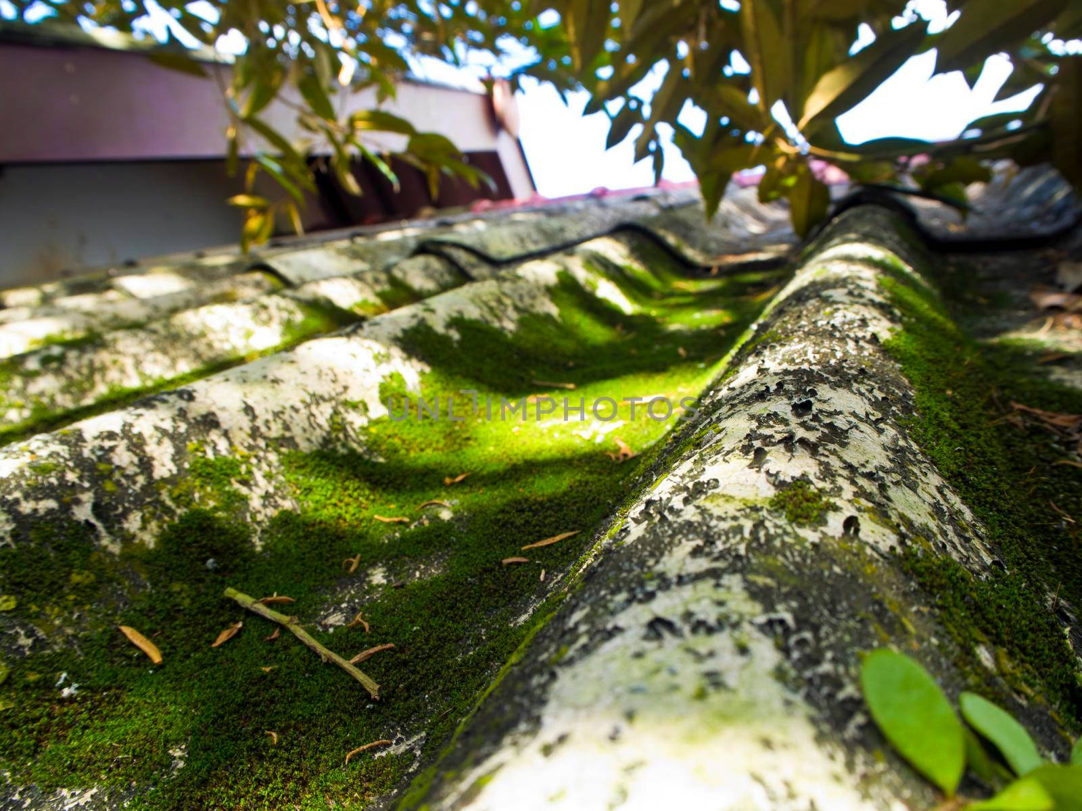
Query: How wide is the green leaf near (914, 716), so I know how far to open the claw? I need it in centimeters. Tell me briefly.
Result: About 1.9 centimeters across.
